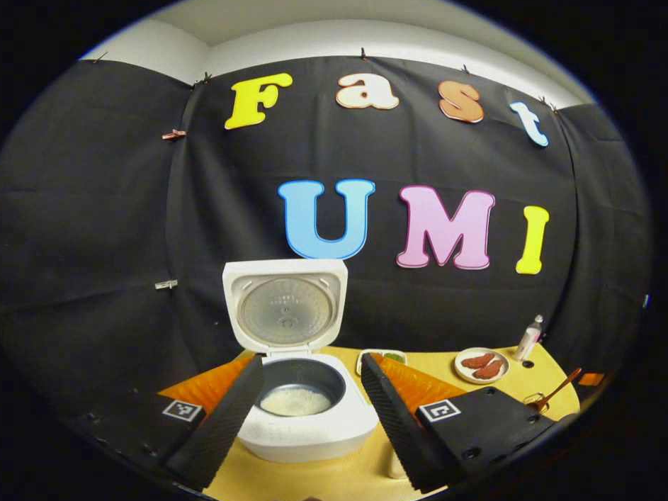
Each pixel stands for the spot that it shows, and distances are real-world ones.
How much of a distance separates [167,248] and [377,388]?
3.176ft

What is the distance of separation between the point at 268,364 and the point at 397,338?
51.4 centimetres

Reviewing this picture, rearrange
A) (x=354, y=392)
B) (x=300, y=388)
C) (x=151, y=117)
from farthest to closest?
(x=151, y=117) → (x=300, y=388) → (x=354, y=392)

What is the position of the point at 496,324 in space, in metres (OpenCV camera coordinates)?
(0.646, 0.318, 0.672)

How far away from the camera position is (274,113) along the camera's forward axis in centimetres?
70.4

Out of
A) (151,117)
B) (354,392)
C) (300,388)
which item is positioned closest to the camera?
(354,392)

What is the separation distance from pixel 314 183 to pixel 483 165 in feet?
2.049

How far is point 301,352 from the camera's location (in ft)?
1.529

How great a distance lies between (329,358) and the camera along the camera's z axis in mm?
463

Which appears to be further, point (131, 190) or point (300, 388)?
point (131, 190)

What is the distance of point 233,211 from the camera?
2.497 feet

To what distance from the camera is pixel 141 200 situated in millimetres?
611

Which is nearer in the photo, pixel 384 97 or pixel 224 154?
pixel 384 97

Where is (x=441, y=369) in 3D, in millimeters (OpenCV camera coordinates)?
(363, 429, 580)

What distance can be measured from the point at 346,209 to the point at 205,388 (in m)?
0.705

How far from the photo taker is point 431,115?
638 millimetres

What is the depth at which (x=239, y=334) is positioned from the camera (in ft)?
1.358

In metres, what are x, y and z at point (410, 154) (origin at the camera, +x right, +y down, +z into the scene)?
(0.270, -0.370, 0.685)

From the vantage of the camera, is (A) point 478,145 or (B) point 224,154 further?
(B) point 224,154

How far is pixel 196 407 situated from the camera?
5.8 cm

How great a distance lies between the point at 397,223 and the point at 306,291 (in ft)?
1.448

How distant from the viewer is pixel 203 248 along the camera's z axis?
31.38 inches

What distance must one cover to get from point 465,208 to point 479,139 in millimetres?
330
